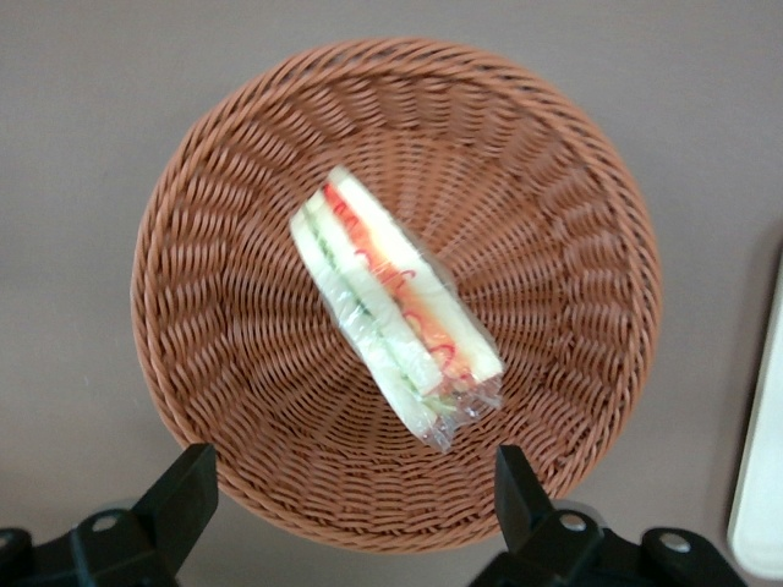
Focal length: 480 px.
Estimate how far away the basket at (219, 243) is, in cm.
26.1
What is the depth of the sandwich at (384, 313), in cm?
22.2
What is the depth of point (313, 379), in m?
0.313
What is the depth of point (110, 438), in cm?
33.4
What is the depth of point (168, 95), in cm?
29.0
